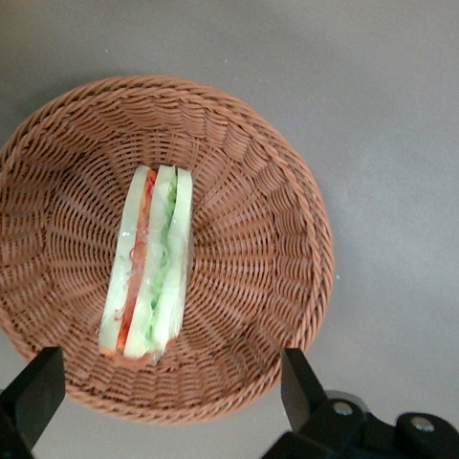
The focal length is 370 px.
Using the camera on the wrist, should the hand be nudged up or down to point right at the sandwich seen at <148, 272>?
up
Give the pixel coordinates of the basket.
<269, 201>
